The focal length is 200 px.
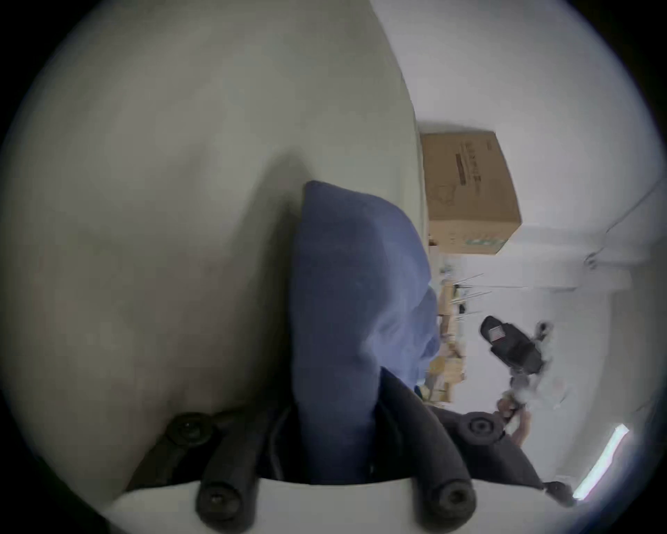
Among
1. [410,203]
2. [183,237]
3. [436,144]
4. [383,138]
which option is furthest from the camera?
[436,144]

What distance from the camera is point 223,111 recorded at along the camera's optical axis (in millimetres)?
44

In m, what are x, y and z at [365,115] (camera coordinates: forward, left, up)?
(0.147, -0.029, 0.141)

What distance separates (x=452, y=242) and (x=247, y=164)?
1.216 metres

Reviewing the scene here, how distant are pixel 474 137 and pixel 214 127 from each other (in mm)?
1333

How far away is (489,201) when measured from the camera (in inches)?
28.17

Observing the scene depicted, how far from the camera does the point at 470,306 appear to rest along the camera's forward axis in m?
2.574

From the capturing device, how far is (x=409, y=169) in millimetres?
371

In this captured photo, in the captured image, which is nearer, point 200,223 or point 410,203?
point 200,223

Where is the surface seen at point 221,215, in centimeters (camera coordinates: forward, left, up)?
(5.2, 3.4, 1.6)

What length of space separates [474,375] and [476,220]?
8.773 feet

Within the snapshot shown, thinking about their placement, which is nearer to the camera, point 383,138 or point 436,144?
point 383,138

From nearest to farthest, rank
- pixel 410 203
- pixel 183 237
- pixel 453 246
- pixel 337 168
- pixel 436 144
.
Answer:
pixel 183 237, pixel 337 168, pixel 410 203, pixel 436 144, pixel 453 246

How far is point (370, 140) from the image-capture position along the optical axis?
158 mm

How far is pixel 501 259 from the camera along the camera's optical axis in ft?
7.783

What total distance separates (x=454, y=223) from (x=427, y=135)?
23.68 inches

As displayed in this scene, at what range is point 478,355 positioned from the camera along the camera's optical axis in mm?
2189

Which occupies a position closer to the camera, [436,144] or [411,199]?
[411,199]

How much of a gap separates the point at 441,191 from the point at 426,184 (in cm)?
8.5

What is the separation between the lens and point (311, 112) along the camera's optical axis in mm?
83

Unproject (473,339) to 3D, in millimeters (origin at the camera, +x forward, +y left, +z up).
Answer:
(2291, -2034, -1047)

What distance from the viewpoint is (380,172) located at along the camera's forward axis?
0.598 feet

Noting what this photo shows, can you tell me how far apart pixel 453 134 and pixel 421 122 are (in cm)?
21.4
